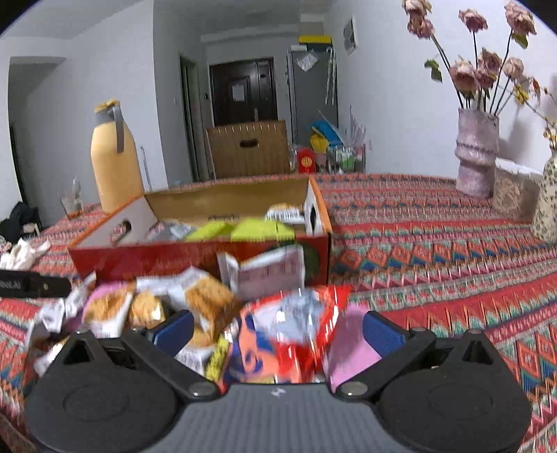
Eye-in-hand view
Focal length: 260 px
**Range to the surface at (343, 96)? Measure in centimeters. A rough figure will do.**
approx. 236cm

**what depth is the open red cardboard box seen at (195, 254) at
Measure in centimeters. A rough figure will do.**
approx. 25cm

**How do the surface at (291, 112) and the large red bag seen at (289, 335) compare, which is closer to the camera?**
the large red bag seen at (289, 335)

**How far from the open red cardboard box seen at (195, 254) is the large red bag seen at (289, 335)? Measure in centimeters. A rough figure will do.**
approx. 13cm

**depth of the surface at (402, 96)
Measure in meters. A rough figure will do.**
approx. 1.12m

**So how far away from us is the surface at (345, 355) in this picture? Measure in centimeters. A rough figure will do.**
approx. 17cm

